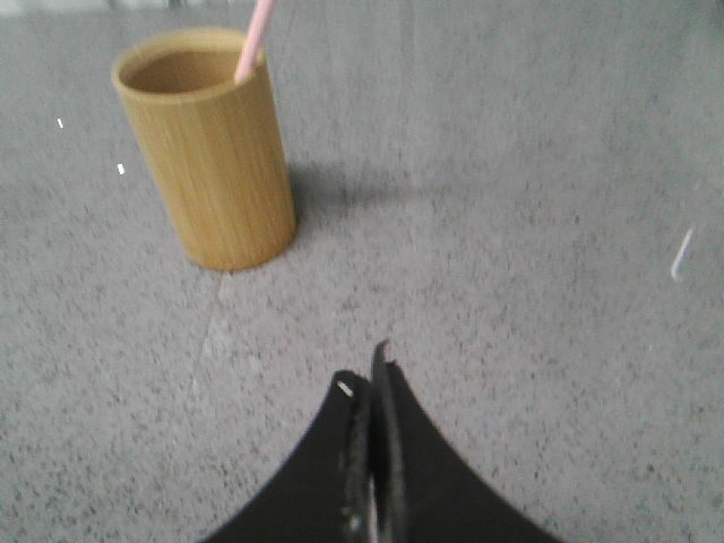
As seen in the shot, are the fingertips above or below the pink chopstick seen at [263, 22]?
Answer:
In the shot, the fingertips are below the pink chopstick seen at [263, 22].
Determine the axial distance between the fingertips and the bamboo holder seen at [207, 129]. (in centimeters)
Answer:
19.5 centimeters forward.
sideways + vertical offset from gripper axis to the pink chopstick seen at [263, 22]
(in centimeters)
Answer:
Shift 5.1 centimeters left and 8.3 centimeters up.
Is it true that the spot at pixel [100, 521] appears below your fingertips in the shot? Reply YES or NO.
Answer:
YES.
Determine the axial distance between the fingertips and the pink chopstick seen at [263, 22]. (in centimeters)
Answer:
19.9 centimeters forward.
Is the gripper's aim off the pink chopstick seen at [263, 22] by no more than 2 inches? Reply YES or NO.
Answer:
NO
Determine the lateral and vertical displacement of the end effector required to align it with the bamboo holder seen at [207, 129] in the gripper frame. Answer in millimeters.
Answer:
Go 82 millimeters left and 32 millimeters up.
